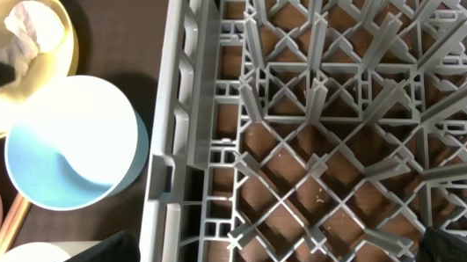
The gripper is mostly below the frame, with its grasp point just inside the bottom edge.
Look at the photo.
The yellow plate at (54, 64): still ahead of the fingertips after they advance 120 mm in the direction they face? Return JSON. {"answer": true}
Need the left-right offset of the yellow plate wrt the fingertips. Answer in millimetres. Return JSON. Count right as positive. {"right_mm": -240}
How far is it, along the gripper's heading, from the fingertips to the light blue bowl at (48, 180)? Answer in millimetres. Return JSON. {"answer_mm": 155}
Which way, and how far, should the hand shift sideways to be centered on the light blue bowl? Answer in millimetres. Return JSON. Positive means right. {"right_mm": -211}
